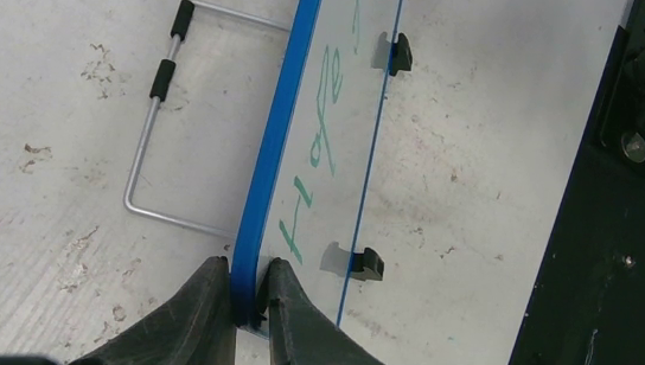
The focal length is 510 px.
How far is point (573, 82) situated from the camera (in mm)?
485

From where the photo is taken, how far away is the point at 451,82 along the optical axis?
1.410ft

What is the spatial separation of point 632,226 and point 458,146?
182 mm

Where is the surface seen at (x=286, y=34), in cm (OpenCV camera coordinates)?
(-2.7, -10.7, 38.0)

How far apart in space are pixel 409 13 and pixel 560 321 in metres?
0.270

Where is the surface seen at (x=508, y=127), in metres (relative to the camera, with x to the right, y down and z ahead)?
(0.150, -0.044, 0.441)

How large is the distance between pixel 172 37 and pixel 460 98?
23.0 centimetres

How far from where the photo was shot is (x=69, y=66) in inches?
12.23

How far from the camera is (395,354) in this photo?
1.142 ft

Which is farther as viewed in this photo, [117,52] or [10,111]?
[117,52]

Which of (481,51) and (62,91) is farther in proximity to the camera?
(481,51)

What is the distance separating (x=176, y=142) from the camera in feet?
1.067

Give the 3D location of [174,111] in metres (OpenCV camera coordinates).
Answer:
(-0.097, -0.046, 0.330)

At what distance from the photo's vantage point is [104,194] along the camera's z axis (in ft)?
0.981

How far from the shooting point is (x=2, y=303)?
26.1cm

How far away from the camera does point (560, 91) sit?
47.5cm

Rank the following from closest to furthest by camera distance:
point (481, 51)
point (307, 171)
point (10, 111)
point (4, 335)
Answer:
point (307, 171)
point (4, 335)
point (10, 111)
point (481, 51)

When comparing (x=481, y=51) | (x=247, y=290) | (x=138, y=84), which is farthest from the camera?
(x=481, y=51)

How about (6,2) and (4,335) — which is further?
(6,2)

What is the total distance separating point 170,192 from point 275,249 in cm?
19.6

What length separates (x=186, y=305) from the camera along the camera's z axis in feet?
0.330

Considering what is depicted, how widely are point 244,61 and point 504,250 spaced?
0.793 feet
